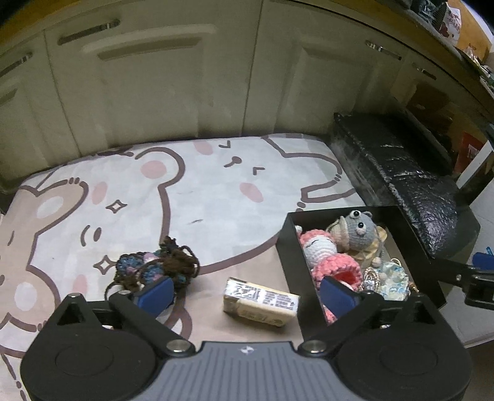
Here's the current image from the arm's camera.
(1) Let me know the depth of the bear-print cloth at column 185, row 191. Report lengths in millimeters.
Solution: Its depth is about 350 mm.
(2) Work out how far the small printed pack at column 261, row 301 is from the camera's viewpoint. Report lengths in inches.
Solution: 8.4 in or so.
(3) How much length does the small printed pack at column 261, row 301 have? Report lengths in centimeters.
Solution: I'd guess 7.4 cm.
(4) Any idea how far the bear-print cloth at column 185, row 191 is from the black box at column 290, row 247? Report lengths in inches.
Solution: About 7.4 in apart.
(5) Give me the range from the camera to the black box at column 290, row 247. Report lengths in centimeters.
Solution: About 26.9 cm.
